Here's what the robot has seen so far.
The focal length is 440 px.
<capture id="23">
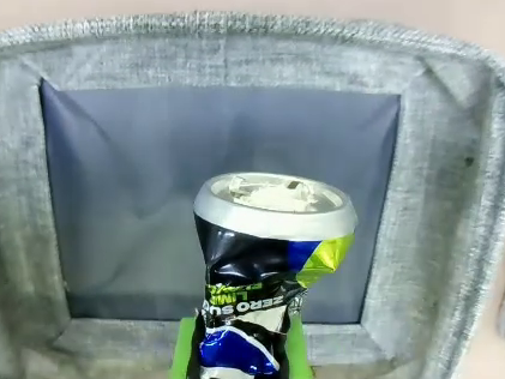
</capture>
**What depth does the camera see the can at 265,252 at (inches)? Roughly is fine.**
About 5 inches

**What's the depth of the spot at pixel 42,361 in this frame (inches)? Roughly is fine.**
About 10 inches

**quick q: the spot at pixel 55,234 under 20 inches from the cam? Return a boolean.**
True

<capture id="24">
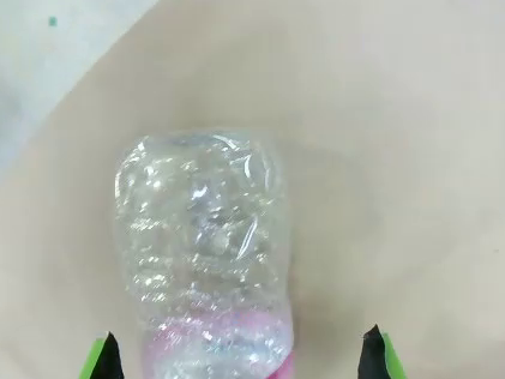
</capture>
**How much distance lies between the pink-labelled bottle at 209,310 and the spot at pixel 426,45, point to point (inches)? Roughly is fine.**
About 5 inches

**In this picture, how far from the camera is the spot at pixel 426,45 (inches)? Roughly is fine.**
About 6 inches

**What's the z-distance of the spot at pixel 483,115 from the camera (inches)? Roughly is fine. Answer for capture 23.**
About 8 inches

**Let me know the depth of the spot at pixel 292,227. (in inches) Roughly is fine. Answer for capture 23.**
About 4 inches

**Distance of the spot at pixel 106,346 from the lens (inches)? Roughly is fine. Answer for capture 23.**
About 11 inches

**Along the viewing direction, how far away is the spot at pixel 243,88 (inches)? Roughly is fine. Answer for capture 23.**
About 9 inches

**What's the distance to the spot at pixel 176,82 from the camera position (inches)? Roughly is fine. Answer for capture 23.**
About 9 inches

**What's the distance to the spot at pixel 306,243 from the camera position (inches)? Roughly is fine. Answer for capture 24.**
About 7 inches

